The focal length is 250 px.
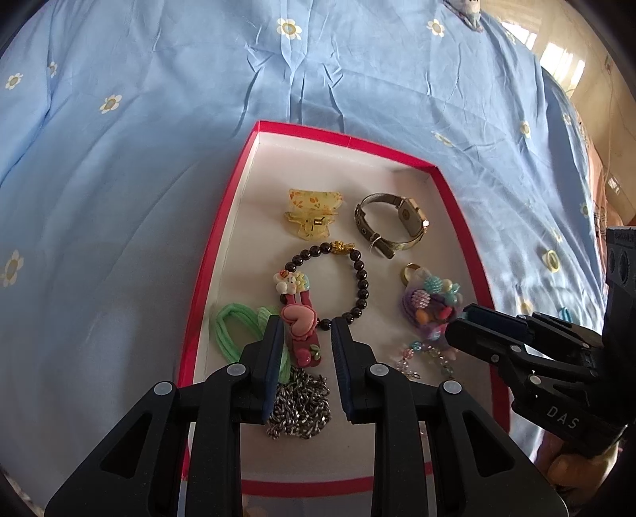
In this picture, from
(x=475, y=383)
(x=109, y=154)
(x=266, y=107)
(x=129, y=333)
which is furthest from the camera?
(x=266, y=107)

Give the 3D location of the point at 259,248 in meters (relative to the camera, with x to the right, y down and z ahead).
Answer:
(-0.033, -0.009, 0.169)

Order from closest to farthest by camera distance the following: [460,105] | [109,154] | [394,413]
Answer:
[394,413] → [109,154] → [460,105]

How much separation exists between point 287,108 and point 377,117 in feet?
0.448

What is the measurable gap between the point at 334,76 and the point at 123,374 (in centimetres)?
46.2

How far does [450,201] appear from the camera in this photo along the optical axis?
8.72 inches

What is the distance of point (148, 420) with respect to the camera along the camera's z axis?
53 millimetres

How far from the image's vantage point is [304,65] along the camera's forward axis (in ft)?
1.008

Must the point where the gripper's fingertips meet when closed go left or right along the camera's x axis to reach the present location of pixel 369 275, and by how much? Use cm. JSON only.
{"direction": "right", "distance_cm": 4.6}

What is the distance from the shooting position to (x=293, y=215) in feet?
0.586

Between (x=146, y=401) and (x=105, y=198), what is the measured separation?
21.6cm

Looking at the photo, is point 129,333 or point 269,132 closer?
point 129,333

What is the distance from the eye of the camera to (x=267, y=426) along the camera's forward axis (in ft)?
0.362

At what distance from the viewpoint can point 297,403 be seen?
0.380 ft

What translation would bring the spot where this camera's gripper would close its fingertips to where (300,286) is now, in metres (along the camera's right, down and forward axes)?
(-0.004, -0.020, 0.015)

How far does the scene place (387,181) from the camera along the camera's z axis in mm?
242

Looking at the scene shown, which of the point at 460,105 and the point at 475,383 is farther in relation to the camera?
the point at 460,105

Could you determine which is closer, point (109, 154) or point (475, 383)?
point (475, 383)

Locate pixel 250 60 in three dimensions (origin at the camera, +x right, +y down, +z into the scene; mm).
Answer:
(-90, -321, 287)

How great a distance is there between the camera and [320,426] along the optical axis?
0.378ft

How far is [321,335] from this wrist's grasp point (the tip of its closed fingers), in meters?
0.021

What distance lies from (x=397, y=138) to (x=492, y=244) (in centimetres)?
18.7

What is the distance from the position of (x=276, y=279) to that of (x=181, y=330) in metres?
0.065

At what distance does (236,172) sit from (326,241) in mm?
86

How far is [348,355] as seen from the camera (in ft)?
0.288

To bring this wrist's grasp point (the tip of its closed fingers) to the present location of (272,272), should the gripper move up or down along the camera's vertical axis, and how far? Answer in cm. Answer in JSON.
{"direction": "up", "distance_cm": 2.8}

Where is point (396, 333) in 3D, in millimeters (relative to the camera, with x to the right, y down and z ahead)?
(61, 49, 155)
